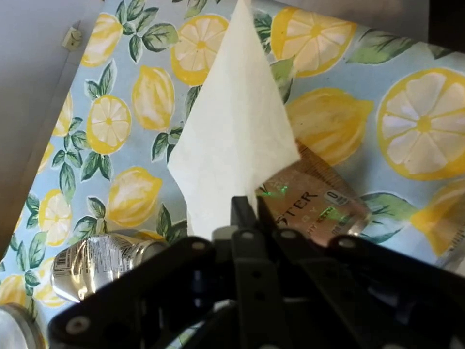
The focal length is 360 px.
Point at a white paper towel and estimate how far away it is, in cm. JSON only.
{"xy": [234, 149], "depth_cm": 17.6}
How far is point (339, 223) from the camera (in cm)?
24.6
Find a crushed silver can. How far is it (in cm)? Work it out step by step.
Position in the image: (103, 256)
Opposite edges: (52, 286), (143, 233)
Span in pixels = sqrt((143 - 52)^2 + (286 - 233)^2) = 105 px
True span: about 11.9 cm
Distance from the camera = focal length * true span / span in pixels = 360 * 11.9 / 105 = 40.8 cm
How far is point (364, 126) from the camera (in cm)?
28.3
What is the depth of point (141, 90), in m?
0.420
